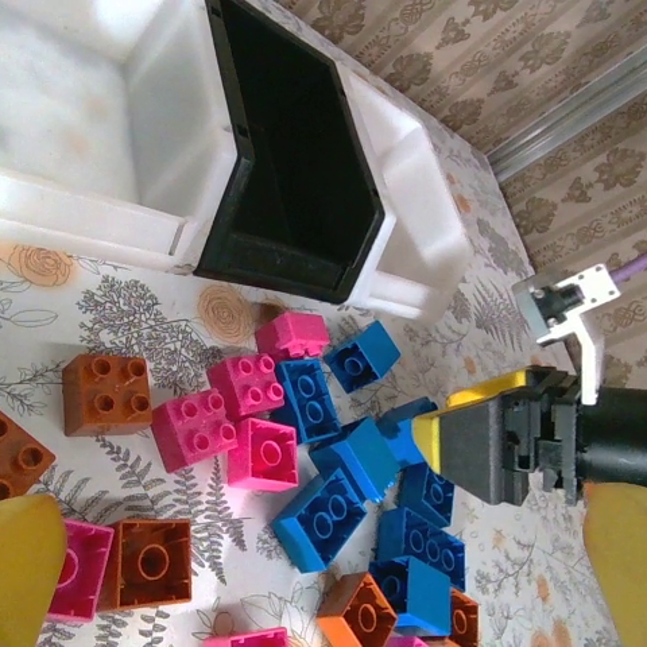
Is the x-value of the pink brick at (247,383) larger than that of the small orange-brown studded plastic brick at (107,387) in the image?
Options: no | yes
yes
If the pink brick at (247,383) were mistakenly moved to exactly where the small orange-brown studded plastic brick at (107,387) is, would it shift to the left or right?
Options: left | right
left
